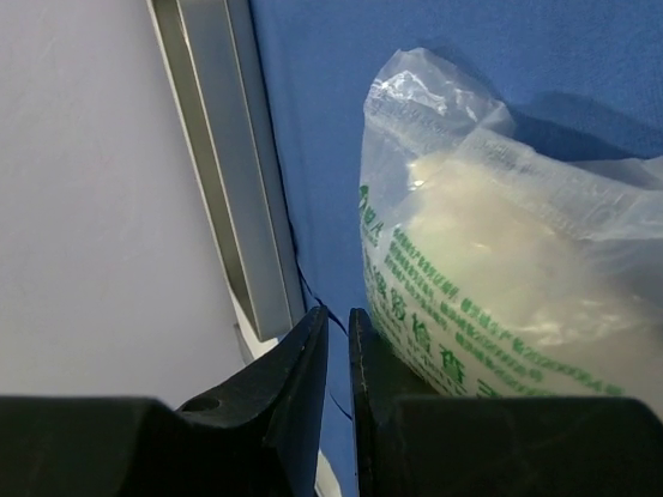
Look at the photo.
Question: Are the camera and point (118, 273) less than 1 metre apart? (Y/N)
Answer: Y

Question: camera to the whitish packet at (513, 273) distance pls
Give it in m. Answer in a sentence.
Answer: The camera is 0.072 metres from the whitish packet at (513, 273).

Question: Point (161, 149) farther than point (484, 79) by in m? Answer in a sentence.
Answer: It's 0.572 metres farther away.

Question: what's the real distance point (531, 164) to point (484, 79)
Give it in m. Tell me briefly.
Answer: Around 0.022 metres, point to point.

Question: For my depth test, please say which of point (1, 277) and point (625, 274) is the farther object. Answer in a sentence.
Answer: I think point (1, 277).

